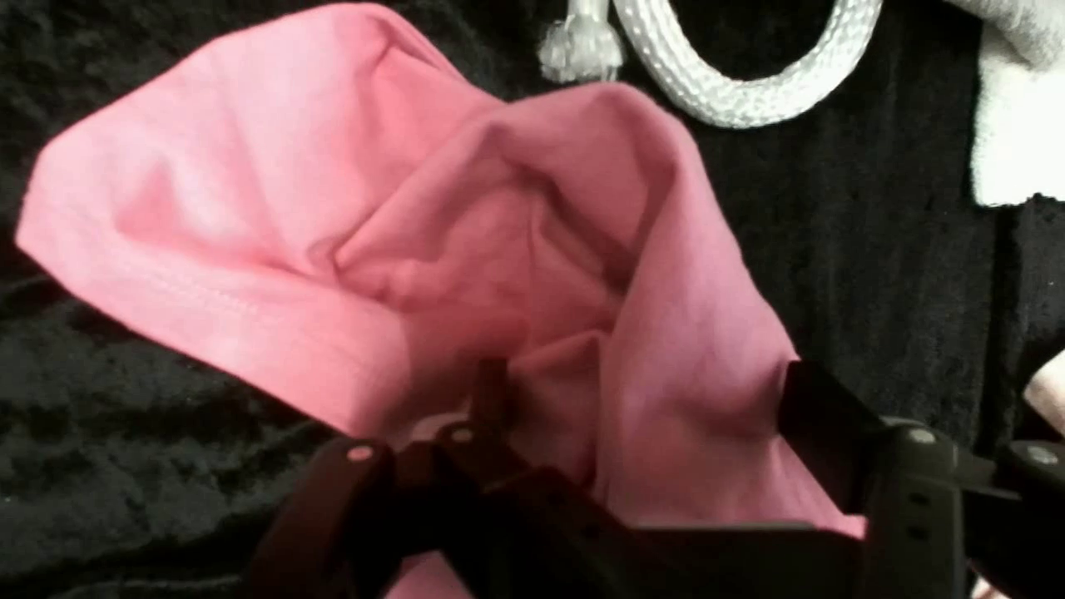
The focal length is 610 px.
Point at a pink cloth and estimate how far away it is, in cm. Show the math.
Pixel: (353, 227)
Edges: (74, 126), (791, 358)
Span in the image = √((791 − 74)² + (358 − 126)²) = 754 px
Physical span ≈ 18.8 cm
Distance = focal length × physical span / span in the image = 610 × 18.8 / 754 = 15.2 cm
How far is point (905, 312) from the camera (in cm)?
20.8
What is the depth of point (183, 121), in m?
0.155
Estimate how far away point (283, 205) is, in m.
0.160
